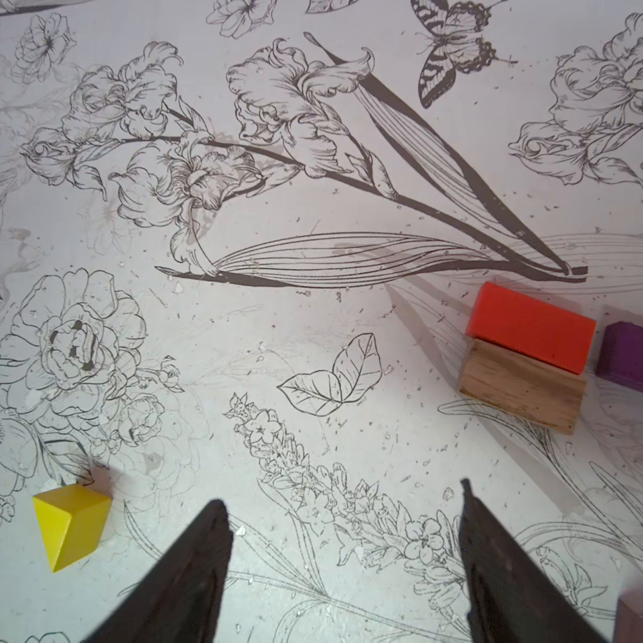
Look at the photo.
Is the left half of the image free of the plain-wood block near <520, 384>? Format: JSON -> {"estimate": "yes"}
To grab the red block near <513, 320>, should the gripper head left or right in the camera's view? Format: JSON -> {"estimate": "right"}
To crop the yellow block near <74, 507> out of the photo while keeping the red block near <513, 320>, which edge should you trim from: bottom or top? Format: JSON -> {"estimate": "bottom"}
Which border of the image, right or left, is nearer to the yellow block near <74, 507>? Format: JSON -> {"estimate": "left"}
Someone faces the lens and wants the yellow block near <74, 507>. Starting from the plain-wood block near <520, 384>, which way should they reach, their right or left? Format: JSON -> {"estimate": "right"}
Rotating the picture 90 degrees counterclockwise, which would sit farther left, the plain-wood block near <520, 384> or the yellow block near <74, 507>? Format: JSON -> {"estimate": "the plain-wood block"}
